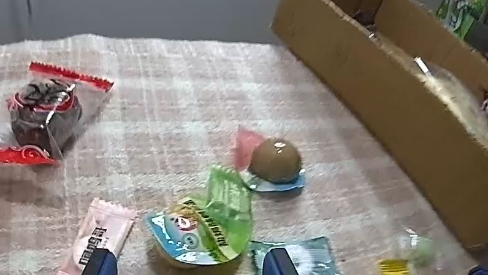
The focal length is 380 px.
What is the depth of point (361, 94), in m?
0.247
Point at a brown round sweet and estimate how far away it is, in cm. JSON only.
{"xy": [277, 163], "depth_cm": 19.4}
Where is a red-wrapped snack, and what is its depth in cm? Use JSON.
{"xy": [52, 108], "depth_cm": 16.9}
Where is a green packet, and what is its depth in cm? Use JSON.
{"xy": [205, 229], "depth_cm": 15.3}
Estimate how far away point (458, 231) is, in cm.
20.0
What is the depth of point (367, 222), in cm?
19.7
